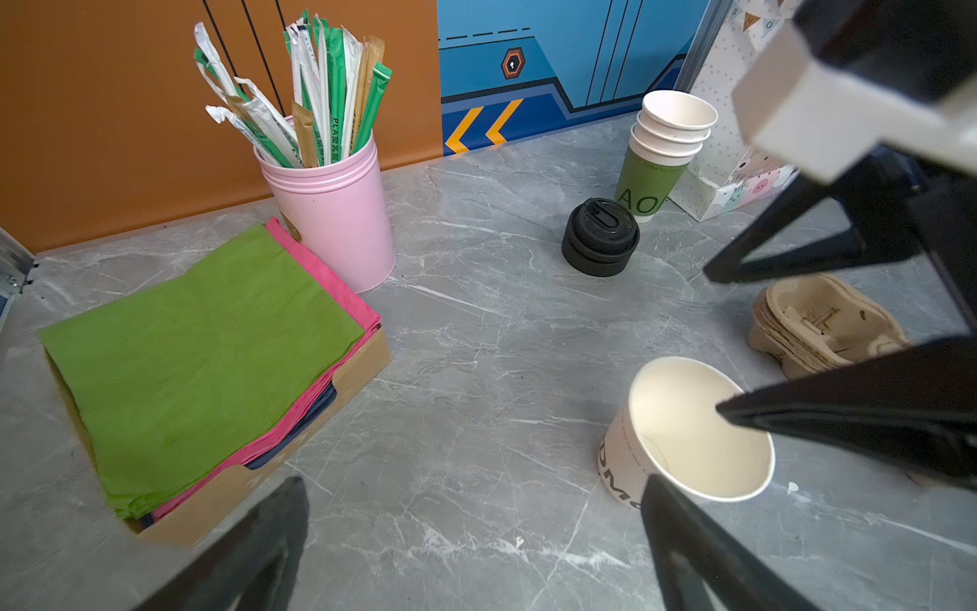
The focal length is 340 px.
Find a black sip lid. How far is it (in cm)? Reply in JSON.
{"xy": [602, 236], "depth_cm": 41.5}
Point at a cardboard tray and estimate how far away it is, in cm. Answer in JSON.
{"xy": [191, 520], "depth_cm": 24.8}
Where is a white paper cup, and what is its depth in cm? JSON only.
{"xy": [669, 436], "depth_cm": 29.8}
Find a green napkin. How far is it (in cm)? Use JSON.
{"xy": [191, 361], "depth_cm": 30.2}
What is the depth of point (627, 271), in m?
0.453
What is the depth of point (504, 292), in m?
0.424
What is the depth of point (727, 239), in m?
0.500
